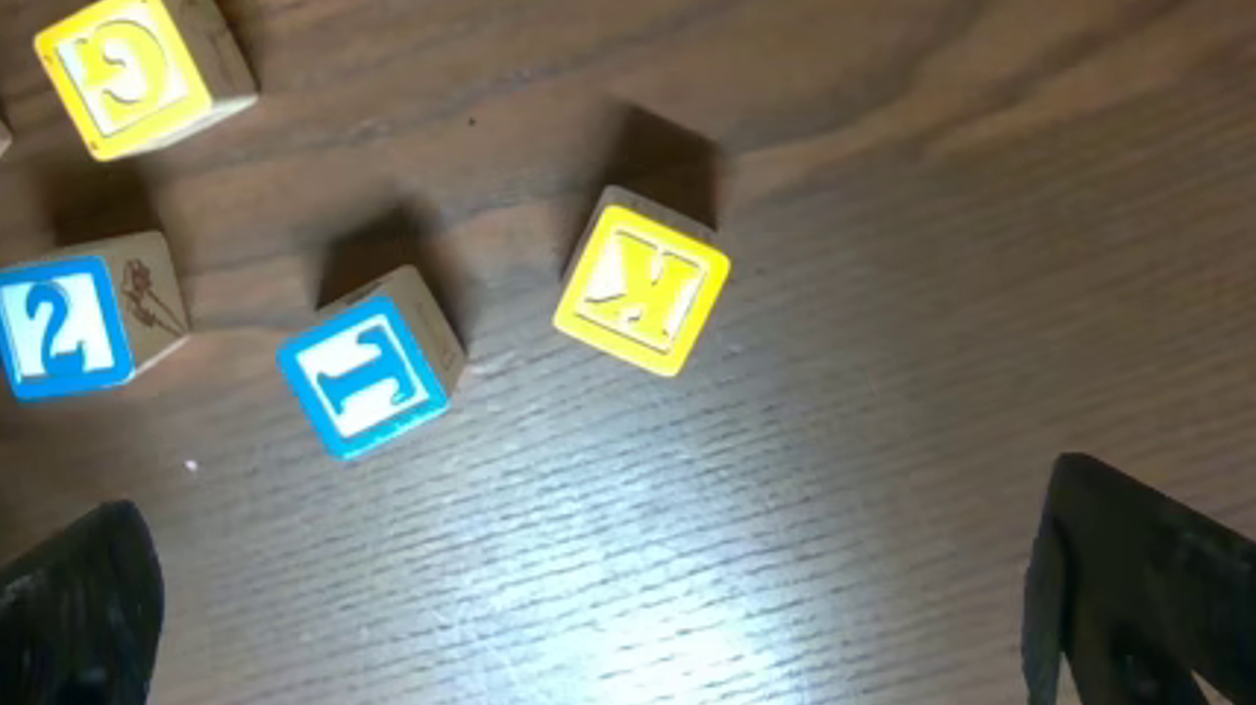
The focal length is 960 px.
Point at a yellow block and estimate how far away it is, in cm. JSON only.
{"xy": [644, 292], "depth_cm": 20.6}
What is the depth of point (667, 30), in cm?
22.7
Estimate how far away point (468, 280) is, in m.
0.238
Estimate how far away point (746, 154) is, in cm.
23.1
